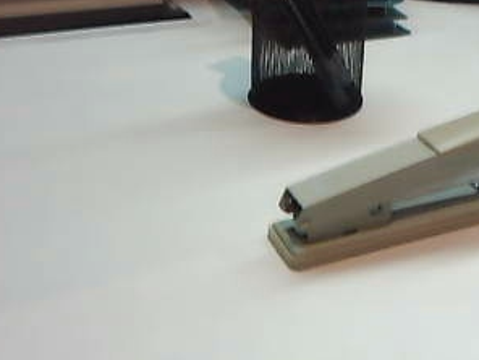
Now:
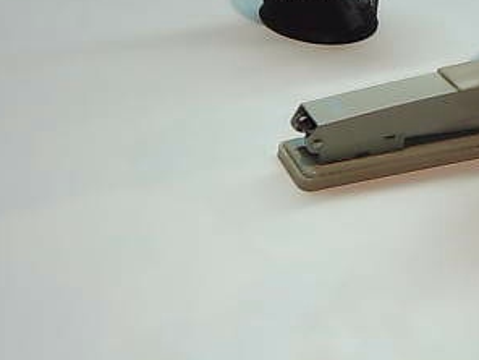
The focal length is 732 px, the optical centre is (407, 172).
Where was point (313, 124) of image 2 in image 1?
[298, 206]
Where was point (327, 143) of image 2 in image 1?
[314, 222]
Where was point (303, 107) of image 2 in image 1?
[289, 190]
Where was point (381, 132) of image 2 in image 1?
[367, 204]
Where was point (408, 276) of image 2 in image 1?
[399, 350]
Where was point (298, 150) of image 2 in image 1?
[287, 231]
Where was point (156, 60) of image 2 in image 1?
[148, 149]
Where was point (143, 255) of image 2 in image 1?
[137, 343]
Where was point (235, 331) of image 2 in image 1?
out of view
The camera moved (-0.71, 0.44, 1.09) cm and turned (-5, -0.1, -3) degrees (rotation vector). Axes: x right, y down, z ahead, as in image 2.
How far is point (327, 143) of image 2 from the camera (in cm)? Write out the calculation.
In image 1: (314, 222)
Lens distortion: small
Corrected for the turn = (314, 222) rotated by (5, 0.1, 3) degrees = (315, 153)
Shift in x = 315 - 327 = -12 px
Pixels from centre = 315 - 407 = -92 px
Depth = (focal length × move right - pixels from centre × move ahead) / shift = (732 × (-0.71) - (-92) × 1.09) / (-12) = (-519.72 - (-100.28)) / (-12) = -419.44 / (-12) = 35.0 cm
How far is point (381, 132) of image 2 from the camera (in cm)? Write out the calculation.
In image 1: (367, 204)
Lens distortion: small
Corrected for the turn = (367, 204) rotated by (5, 0.1, 3) degrees = (368, 138)
Shift in x = 368 - 381 = -13 px
Pixels from centre = 368 - 407 = -39 px
Depth = (focal length × move right - pixels from centre × move ahead) / shift = (732 × (-0.71) - (-39) × 1.09) / (-13) = (-519.72 - (-42.51)) / (-13) = -477.21 / (-13) = 36.7 cm
